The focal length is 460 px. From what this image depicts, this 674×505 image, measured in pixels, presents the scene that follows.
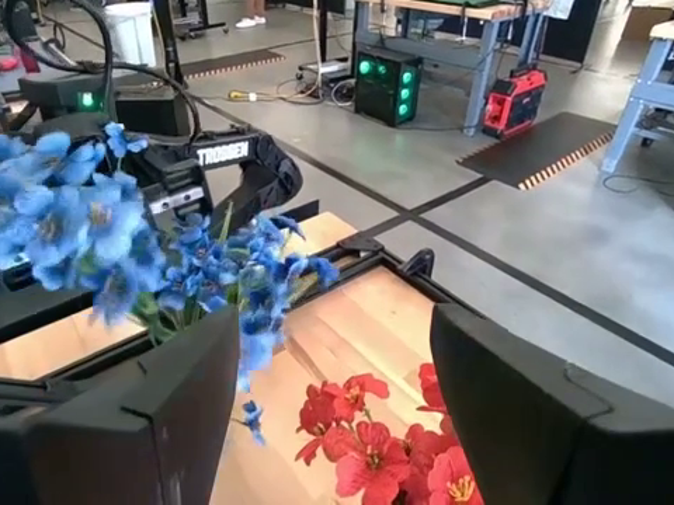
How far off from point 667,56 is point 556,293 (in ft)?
4.981

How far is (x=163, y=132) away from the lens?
234.2 centimetres

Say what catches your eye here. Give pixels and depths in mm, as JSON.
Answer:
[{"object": "red flowers", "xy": [386, 449], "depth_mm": 196}]

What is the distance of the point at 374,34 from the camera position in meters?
3.376

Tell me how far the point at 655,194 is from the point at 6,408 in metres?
3.113

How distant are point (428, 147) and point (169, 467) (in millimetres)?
3194

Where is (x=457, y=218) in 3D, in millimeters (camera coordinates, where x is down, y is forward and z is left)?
(-180, 2436, -616)

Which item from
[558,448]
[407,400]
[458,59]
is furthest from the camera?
[458,59]

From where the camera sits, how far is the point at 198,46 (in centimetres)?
497.0

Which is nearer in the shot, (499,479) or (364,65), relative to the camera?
(499,479)

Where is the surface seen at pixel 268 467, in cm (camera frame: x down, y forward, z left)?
(24.2, 50.6, 7.7)

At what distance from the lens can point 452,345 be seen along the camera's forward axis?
96 millimetres

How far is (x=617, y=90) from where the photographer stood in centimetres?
406.5

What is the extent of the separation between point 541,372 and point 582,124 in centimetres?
393.2

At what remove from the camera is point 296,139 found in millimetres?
3171

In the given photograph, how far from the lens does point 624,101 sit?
384.8 centimetres

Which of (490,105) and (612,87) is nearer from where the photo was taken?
(490,105)

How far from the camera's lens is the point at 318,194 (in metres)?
2.579
